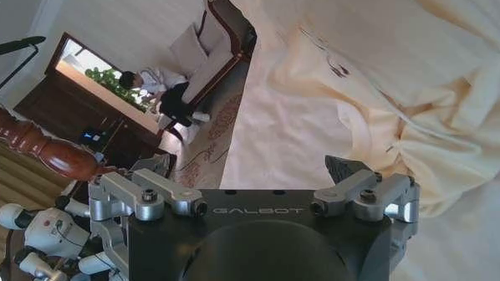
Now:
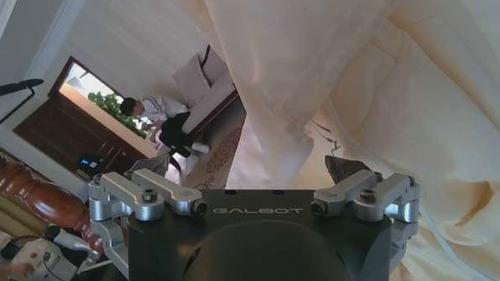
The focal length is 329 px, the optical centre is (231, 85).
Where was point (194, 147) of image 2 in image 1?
[195, 116]
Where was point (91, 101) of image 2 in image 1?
[89, 77]
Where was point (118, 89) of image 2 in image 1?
[115, 64]
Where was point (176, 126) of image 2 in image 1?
[176, 97]
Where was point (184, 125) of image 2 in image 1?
[183, 95]
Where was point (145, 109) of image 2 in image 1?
[144, 81]
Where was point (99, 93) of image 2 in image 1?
[96, 69]
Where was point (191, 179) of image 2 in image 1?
[193, 147]
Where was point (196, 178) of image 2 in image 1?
[198, 145]
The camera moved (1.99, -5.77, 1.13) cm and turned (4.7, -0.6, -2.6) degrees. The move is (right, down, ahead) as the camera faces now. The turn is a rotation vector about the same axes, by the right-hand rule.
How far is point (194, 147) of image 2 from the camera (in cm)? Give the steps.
Match in image 1: (195, 116)
Lens distortion: small
Without the rotation = (195, 116) rotated by (-4.7, 0.6, 2.6) degrees = (196, 142)
Shift in y = 142 - 147 = -5 px, too small to triangulate
Depth ≈ 383.8 cm
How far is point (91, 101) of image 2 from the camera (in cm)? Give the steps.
Match in image 1: (89, 77)
Lens distortion: small
Without the rotation = (89, 77) rotated by (-4.7, 0.6, 2.6) degrees = (93, 98)
Shift in y = 98 - 101 = -3 px, too small to triangulate
Depth ≈ 512.8 cm
